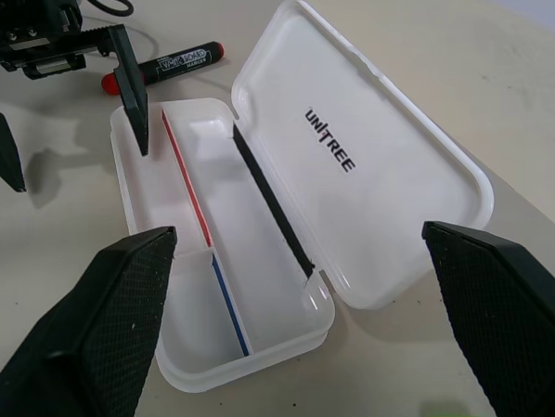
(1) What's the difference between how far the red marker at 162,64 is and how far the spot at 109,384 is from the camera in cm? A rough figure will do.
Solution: 25 cm
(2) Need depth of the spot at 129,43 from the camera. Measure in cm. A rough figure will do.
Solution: 23 cm
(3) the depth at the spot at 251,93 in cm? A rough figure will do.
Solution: 27 cm
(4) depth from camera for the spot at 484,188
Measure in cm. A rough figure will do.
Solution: 15 cm
